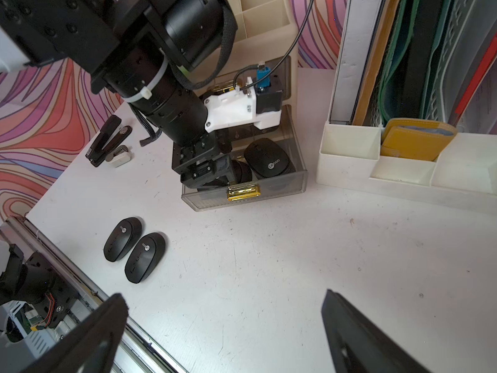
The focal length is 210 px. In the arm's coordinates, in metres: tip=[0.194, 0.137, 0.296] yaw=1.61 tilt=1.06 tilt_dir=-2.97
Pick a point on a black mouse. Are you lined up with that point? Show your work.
Black mouse: at (125, 234)
Where the gripper would land if it went straight down: (272, 324)
Offset right in the picture ≈ -0.299 m
Offset up in the picture ≈ 0.157 m
Picture right, in the arm's axes = (cos(yaw), sin(yaw)) = (cos(1.61), sin(1.61)) = (-0.039, 0.999)
Picture up, in the arm's axes = (-sin(yaw), cos(yaw)) = (-0.999, -0.039)
Move = offset right × picture right + offset up × picture up = -0.299 × (-0.039, 0.999) + 0.157 × (-0.999, -0.039) = (-0.145, -0.305) m
Target = tip + move = (0.194, 0.137) + (-0.145, -0.305) = (0.049, -0.168) m
Length of the move = √((-0.145)² + (-0.305)²) = 0.338 m
Lined up (within 0.02 m)? 0.338 ≥ 0.02, so no
